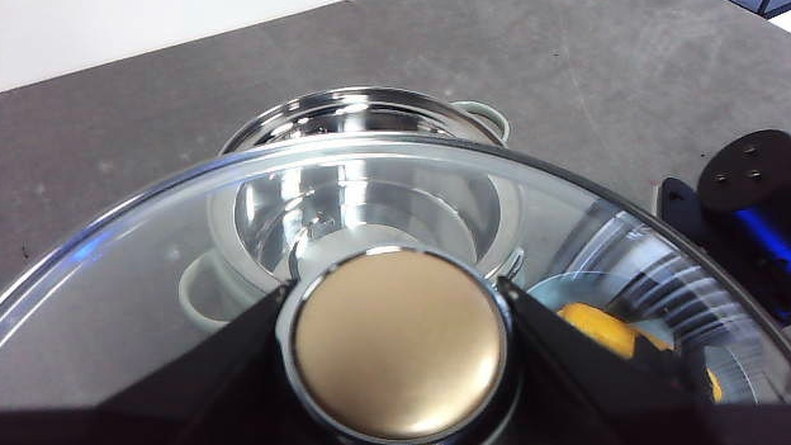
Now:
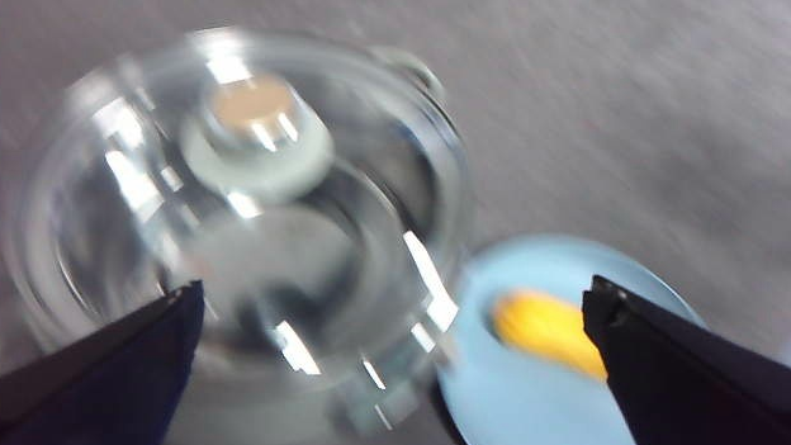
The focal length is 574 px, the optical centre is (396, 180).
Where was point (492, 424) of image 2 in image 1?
hidden
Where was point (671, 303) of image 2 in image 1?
hidden
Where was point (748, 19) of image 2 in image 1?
out of view
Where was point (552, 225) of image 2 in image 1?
hidden
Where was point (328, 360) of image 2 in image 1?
hidden
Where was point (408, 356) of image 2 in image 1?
hidden
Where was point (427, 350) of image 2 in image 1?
hidden
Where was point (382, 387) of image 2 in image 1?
hidden
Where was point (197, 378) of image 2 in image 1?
on the gripper
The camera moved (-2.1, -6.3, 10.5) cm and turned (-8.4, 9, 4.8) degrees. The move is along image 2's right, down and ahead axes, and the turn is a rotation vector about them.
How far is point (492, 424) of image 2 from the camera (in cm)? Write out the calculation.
Same point in image 1: hidden, so can't triangulate
Depth: about 37.3 cm
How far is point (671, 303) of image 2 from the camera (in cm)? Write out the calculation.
Same point in image 1: hidden, so can't triangulate
Depth: about 42.3 cm
